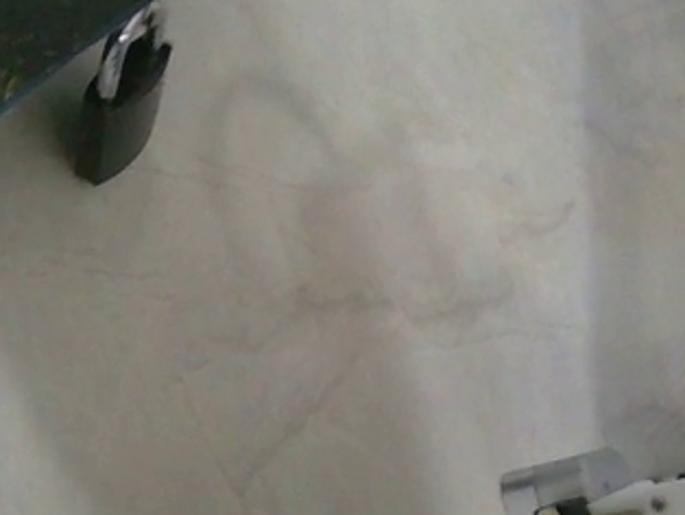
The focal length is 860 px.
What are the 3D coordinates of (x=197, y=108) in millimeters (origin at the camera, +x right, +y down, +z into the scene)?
(-45, -46, 267)

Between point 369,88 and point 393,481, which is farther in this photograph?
point 369,88

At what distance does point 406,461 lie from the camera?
0.324 meters

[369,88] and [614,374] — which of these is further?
[614,374]

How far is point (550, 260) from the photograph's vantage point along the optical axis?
1.473ft

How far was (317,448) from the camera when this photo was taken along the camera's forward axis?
0.285 meters

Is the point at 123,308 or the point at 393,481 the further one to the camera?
the point at 393,481

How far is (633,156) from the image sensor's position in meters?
0.570

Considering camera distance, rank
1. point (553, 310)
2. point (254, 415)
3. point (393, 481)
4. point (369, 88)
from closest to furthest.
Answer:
point (254, 415) < point (393, 481) < point (369, 88) < point (553, 310)

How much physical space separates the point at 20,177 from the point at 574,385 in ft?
1.064

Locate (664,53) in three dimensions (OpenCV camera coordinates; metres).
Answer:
(0.235, -0.148, 0.653)

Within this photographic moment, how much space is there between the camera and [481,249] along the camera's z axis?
39.4 cm

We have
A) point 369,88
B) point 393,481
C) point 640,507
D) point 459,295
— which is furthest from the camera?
point 459,295

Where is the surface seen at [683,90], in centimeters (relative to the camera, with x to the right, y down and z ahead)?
(26.1, -12.6, 68.0)

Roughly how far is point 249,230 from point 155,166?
1.59 inches

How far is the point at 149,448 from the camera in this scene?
0.231 m

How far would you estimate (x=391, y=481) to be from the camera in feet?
1.031

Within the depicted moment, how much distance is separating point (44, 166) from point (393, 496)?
17.5 centimetres

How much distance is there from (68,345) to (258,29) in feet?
0.440

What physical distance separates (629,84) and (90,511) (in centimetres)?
48.2

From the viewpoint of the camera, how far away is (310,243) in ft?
0.981

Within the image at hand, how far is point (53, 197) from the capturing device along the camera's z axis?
0.722ft

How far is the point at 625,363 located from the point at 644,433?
4.7cm
